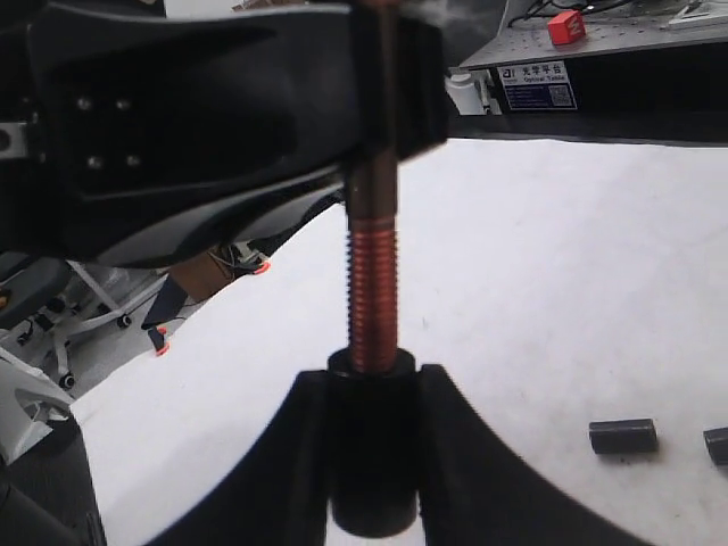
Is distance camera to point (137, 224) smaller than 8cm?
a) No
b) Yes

a

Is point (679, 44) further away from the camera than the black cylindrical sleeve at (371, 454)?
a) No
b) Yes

b

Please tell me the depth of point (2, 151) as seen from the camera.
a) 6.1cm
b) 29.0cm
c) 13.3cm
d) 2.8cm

c

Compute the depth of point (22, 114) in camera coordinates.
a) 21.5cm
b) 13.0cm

b

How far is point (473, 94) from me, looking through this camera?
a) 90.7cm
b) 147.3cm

a

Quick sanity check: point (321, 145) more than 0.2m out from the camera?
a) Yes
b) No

b

